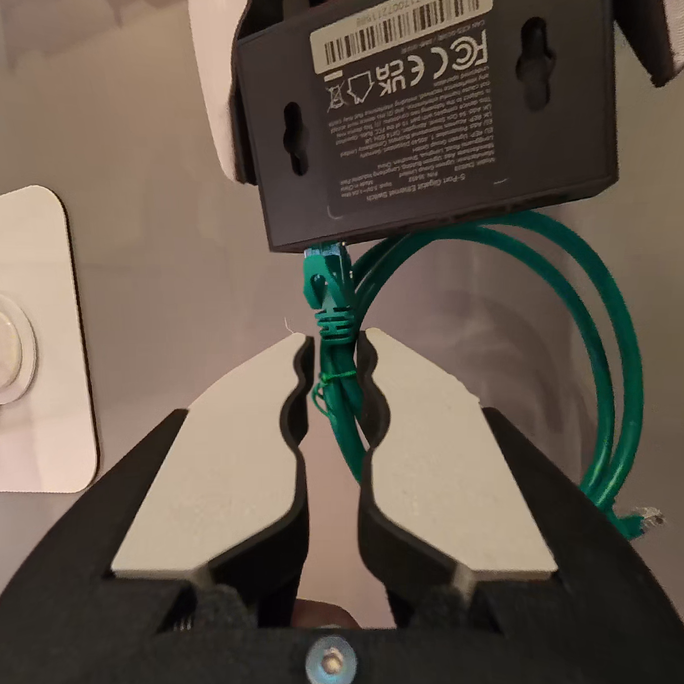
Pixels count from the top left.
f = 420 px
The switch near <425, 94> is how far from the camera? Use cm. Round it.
10 cm
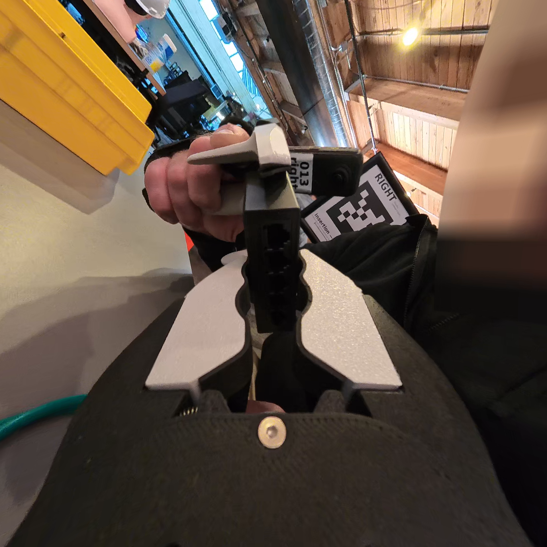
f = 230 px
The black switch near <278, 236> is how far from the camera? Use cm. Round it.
11 cm
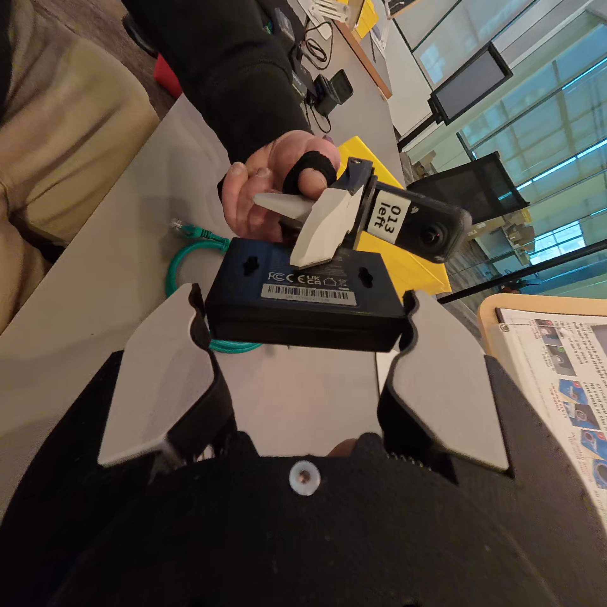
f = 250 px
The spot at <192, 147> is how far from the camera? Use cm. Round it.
32 cm
